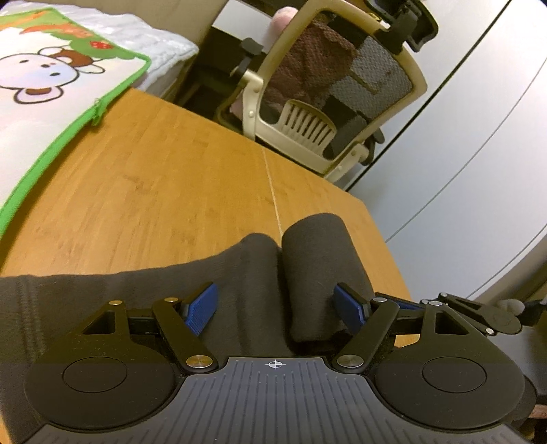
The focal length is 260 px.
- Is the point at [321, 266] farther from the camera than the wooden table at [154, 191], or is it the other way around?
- I think the wooden table.
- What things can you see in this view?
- There is a dark grey cloth on a wooden table, a cartoon mat with a green edge, a pale mesh-backed chair and a black gripper.
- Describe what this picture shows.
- A black gripper is over a dark grey cloth lying on a wooden surface, with a printed mat to the left and a mesh-backed chair behind.
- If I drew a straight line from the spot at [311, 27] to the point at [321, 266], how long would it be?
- It comes to 70 cm.
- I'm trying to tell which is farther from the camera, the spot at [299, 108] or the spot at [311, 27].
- The spot at [299, 108] is farther.
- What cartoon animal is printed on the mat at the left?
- A cow's face
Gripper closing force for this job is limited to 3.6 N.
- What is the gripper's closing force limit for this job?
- 3.6 N
